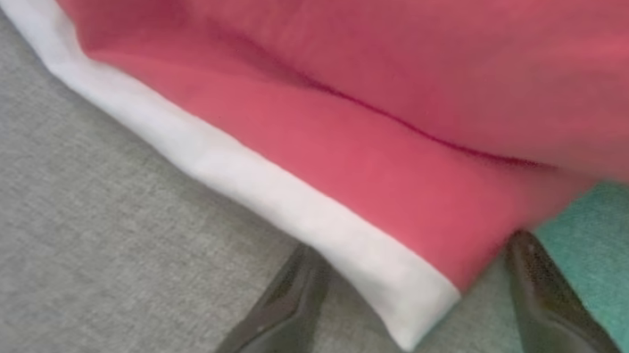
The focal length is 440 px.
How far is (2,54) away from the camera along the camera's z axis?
144 millimetres

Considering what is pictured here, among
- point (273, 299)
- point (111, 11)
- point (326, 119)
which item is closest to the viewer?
point (273, 299)

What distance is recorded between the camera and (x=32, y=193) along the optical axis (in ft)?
0.367

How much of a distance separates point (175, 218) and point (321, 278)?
0.119 feet

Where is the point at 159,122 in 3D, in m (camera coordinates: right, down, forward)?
(-0.036, -0.013, 0.116)

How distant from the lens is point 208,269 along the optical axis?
0.097m

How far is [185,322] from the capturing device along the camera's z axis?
0.090 metres

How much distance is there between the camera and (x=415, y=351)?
0.270 feet

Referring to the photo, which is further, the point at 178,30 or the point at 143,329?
the point at 178,30

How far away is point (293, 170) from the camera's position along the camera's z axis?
0.100 metres

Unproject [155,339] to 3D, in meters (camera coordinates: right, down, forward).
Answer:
(-0.029, 0.031, 0.088)

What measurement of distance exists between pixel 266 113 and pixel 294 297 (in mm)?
46

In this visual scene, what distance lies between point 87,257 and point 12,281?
0.046 ft

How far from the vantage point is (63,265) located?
0.100m

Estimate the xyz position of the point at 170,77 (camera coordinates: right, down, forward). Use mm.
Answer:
(-35, -25, 123)

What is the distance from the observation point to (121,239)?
10.3cm

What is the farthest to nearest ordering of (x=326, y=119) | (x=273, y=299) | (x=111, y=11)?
(x=111, y=11), (x=326, y=119), (x=273, y=299)

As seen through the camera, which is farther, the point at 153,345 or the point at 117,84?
the point at 117,84

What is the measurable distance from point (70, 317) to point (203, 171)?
0.038 m

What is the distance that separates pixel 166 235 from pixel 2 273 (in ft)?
0.102

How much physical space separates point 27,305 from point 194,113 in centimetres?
5.2

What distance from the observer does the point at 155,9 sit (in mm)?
131
